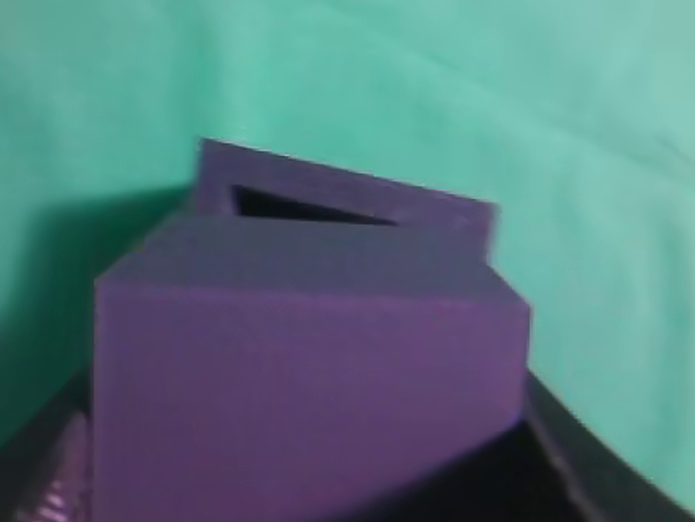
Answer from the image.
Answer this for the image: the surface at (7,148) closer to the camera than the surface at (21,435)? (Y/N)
N
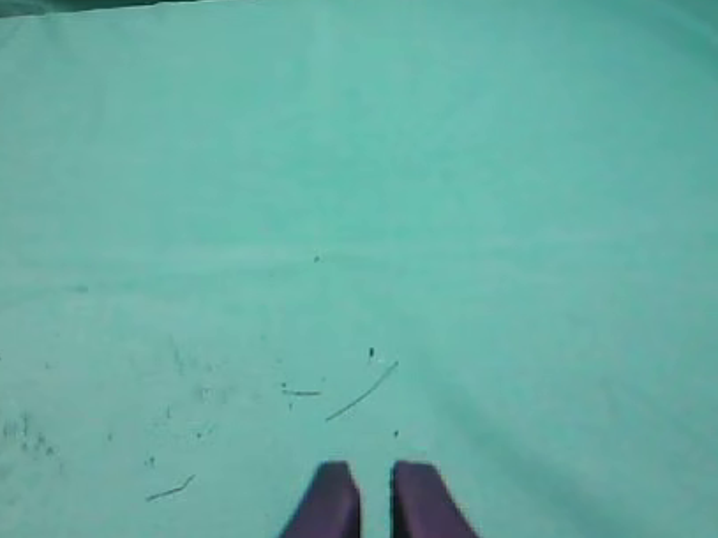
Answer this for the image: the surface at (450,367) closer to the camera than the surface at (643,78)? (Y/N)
Y
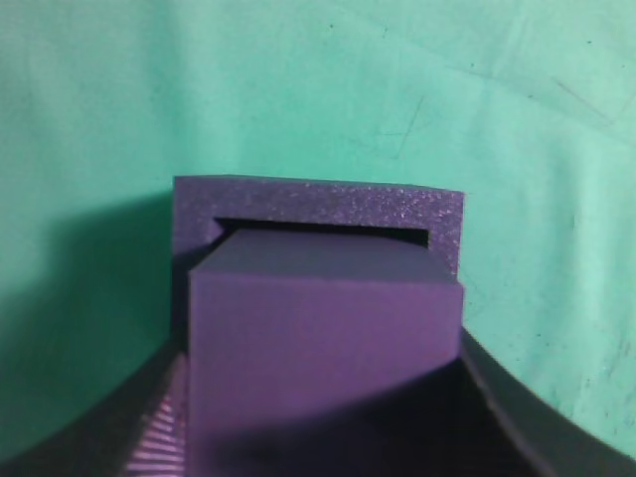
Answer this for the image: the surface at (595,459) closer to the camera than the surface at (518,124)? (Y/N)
Y
